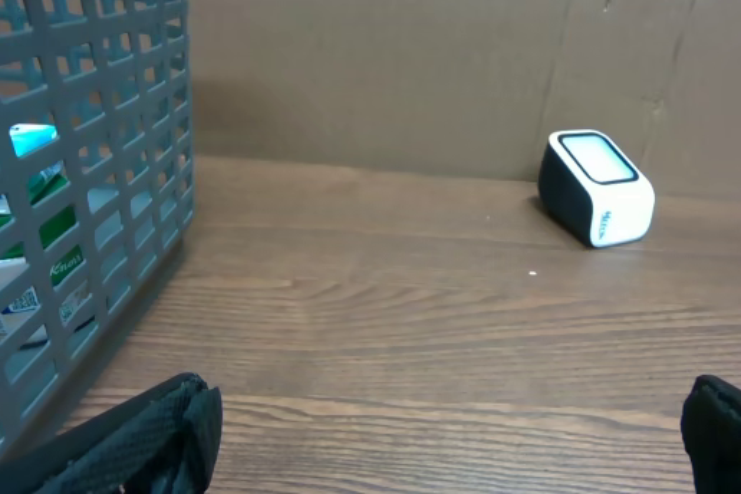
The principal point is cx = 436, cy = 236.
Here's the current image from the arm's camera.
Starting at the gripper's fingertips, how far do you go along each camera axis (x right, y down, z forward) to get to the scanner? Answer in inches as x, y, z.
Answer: (6.5, -3.2, 15.0)
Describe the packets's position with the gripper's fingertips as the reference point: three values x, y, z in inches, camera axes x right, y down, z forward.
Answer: (-7.3, -0.7, 5.4)
